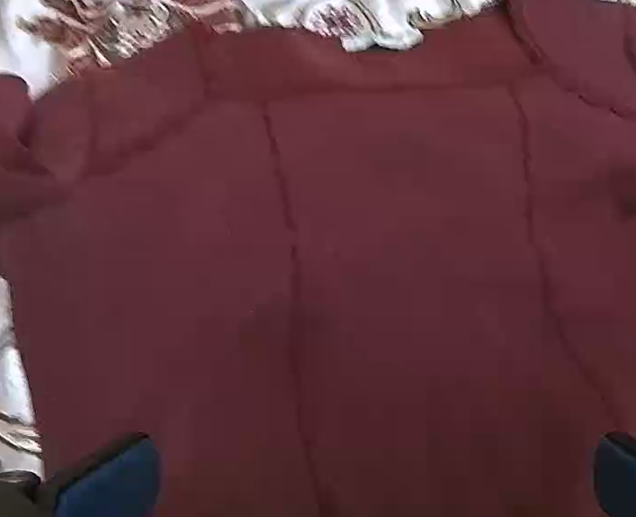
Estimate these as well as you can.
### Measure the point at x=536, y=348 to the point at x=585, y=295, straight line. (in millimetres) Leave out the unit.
44

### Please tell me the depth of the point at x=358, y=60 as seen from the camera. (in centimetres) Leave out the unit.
40

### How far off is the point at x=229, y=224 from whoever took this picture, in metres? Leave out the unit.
0.30

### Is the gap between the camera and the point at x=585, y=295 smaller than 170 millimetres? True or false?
False

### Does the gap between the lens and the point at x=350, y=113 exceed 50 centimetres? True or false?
False

